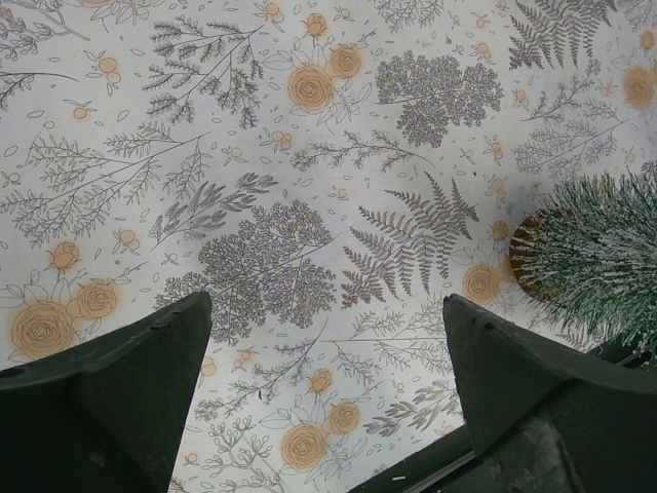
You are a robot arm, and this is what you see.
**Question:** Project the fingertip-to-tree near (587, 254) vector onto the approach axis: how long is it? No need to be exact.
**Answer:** 10 centimeters

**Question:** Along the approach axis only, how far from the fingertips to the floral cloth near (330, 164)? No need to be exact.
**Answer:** 20 centimeters

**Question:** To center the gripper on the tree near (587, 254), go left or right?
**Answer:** right

